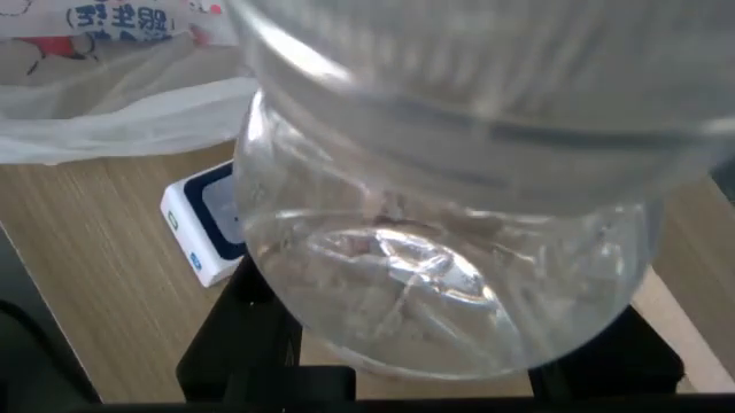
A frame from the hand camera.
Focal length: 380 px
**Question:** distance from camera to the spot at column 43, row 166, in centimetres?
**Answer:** 34.2

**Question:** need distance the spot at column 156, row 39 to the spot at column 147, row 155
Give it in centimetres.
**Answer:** 15.0

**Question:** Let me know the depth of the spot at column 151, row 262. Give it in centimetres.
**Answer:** 35.4

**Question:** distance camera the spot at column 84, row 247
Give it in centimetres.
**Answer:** 33.3

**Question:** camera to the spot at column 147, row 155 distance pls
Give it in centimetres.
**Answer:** 38.8

